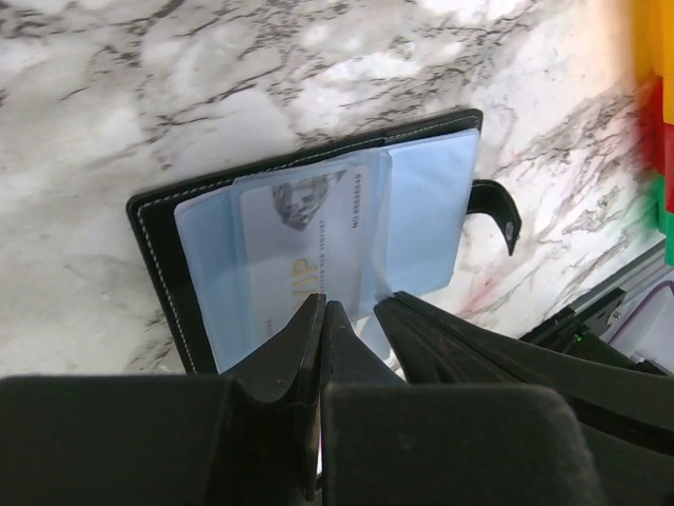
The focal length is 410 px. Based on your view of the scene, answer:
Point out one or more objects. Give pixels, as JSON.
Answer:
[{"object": "pale credit card", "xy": [306, 242]}]

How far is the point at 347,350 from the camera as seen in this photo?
9.4 cm

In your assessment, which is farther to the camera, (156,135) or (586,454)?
(156,135)

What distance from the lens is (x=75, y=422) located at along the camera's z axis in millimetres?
31

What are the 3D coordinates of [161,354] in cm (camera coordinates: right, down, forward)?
(-7.4, 4.0, 17.1)

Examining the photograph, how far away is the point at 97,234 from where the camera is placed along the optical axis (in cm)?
13.2

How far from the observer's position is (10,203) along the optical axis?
115 mm

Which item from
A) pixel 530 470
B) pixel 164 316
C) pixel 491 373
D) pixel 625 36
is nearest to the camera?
pixel 530 470

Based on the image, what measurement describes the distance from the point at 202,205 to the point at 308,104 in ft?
0.17

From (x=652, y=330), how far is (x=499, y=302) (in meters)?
0.54

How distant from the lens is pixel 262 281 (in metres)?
0.16

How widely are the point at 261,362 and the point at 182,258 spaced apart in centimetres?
7.9

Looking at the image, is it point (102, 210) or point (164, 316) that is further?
point (164, 316)

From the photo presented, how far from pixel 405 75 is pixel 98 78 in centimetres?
11.0

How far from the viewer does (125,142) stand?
0.12 metres

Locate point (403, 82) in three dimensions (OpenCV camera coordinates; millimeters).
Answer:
(26, -71, 167)

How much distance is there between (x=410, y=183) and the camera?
0.18 metres

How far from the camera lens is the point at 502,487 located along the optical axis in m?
0.03
